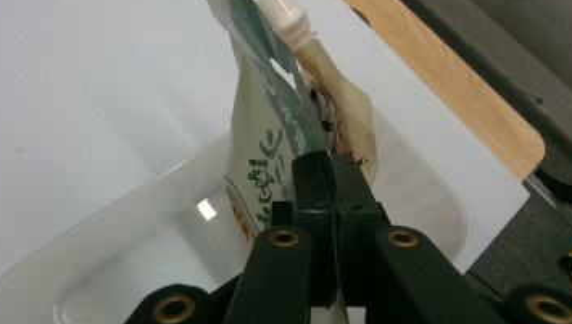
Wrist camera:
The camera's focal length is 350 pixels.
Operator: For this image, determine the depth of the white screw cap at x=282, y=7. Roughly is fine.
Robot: 14 cm
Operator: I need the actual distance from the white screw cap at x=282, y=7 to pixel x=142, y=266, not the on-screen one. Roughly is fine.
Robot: 19 cm
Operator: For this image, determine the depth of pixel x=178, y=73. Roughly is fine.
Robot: 31 cm
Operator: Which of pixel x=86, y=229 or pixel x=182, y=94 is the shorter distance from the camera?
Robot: pixel x=86, y=229
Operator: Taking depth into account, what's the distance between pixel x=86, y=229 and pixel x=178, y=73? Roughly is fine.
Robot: 15 cm
